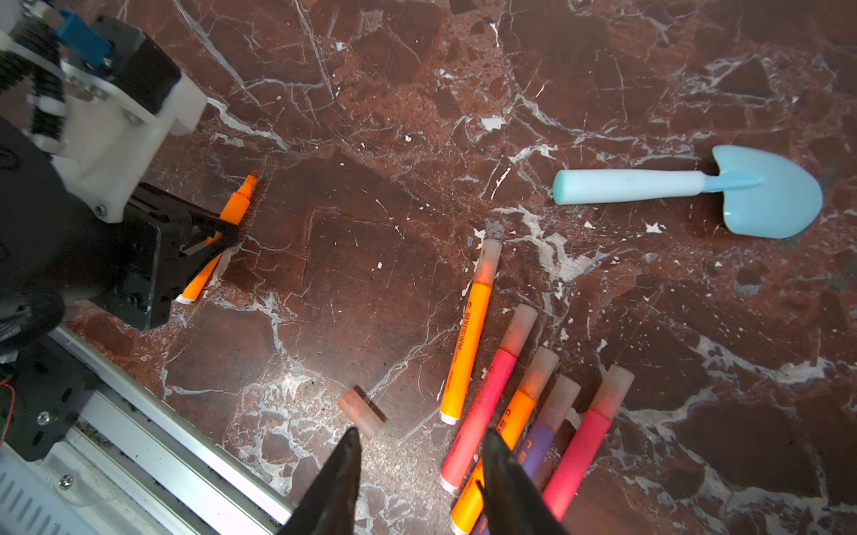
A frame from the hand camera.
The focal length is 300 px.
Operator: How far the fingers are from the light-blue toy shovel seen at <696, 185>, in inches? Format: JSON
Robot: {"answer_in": 10.7}
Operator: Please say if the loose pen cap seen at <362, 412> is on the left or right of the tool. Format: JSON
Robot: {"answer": "left"}
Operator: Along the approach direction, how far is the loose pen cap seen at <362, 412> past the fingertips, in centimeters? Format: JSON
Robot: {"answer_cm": 9.4}
